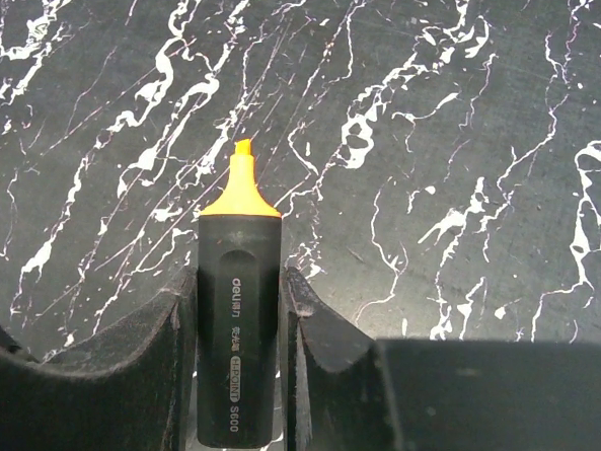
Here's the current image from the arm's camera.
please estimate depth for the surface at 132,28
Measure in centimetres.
36.9 cm
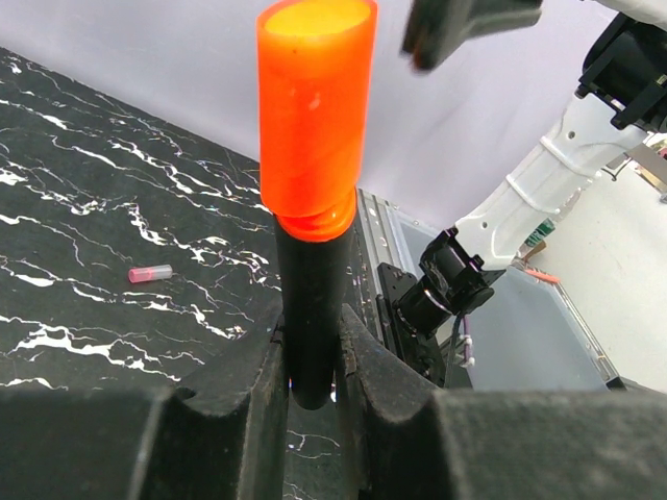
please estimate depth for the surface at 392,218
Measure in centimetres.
81.2 cm
